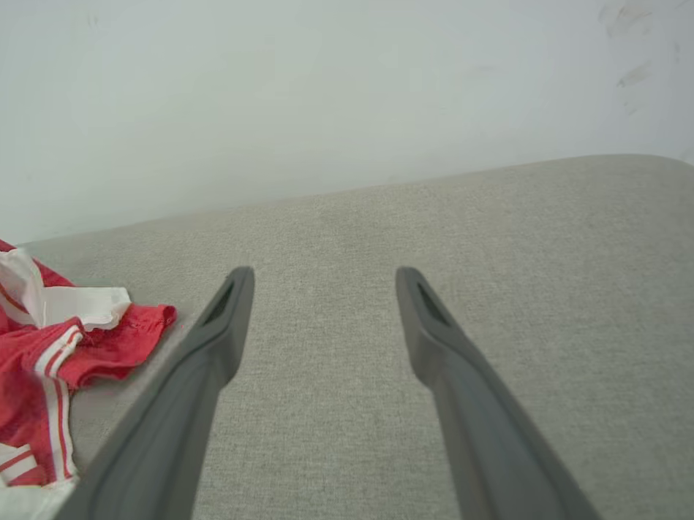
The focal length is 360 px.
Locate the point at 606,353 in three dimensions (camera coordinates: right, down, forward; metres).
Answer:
(0.158, 0.057, 0.226)

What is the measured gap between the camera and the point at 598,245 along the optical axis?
29.6 cm

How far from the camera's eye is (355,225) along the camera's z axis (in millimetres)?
368

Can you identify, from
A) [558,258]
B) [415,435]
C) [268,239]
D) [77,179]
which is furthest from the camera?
[77,179]

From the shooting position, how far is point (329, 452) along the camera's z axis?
0.666ft

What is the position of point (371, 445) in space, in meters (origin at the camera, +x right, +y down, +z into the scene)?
(0.014, 0.105, 0.203)

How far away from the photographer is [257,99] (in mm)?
551

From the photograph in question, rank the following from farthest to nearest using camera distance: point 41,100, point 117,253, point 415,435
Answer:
point 41,100 > point 117,253 > point 415,435

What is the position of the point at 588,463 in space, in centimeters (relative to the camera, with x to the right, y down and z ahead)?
(12.1, 10.2, 18.3)

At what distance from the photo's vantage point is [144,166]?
0.633m

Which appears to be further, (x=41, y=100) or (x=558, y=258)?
(x=41, y=100)

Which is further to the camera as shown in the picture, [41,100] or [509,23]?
[41,100]

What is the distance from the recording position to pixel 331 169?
62.4 centimetres

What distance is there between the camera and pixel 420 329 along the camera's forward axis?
8.7cm

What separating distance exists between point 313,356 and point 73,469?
0.564ft

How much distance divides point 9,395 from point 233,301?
10.47 inches

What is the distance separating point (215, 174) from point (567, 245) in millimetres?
559

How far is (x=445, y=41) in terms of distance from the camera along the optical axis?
49.5 cm

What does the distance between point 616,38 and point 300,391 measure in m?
0.603

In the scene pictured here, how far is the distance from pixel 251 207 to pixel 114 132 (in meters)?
0.352

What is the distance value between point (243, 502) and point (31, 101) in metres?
0.737

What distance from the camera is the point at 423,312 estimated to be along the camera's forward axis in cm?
9.1

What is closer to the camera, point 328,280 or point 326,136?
point 328,280
